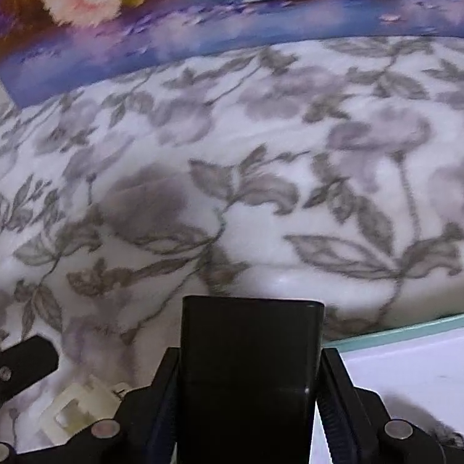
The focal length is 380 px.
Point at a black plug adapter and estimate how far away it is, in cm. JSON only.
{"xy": [248, 369], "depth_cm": 10.5}
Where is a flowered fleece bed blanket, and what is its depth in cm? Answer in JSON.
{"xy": [392, 181], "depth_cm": 20.4}
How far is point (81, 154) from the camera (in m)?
0.286
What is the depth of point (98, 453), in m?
0.067
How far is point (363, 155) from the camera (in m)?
0.214
